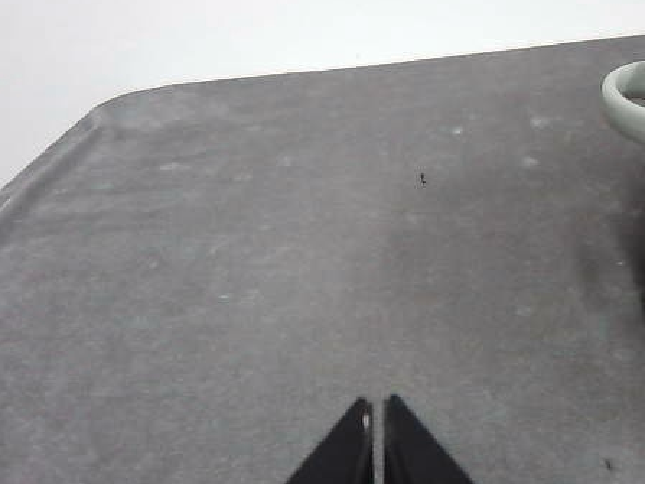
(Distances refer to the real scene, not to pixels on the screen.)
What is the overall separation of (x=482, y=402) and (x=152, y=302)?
20.5 cm

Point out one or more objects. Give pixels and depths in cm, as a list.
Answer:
- grey worktop (238, 288): 39.2 cm

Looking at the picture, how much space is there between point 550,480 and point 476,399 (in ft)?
0.163

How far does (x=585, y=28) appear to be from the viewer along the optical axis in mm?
678

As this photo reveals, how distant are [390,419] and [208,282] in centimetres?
29.2

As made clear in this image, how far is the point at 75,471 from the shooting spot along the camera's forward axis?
29.1 centimetres

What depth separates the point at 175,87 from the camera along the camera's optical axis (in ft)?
2.573

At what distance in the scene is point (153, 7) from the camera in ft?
2.384

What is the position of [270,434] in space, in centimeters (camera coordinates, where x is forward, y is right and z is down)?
(28.8, -2.2, 8.4)

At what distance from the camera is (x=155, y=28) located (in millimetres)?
737

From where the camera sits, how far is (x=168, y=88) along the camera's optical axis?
0.784m

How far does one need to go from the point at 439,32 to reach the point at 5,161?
1.768 feet

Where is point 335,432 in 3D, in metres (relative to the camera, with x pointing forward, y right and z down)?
(0.112, 0.002, 0.033)

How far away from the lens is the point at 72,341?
1.225 feet

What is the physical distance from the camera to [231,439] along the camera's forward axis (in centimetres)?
29.0

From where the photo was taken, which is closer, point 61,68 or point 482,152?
point 482,152

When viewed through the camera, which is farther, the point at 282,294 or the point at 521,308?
the point at 282,294

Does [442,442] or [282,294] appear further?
[282,294]
